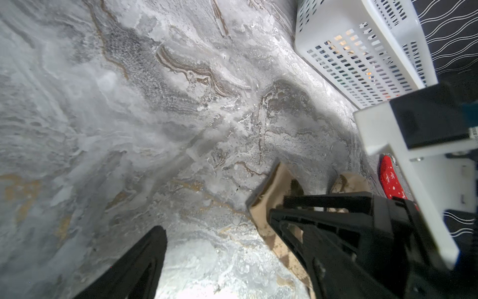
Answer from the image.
How far should I advance the hand so its fingertips are level with the red sock? In mm, please. Reply in plain English.
=> 225 mm.
Does the end effector need a leftward or rightward shift to align with the red sock? Reply in plain English.
=> Right, no doubt.
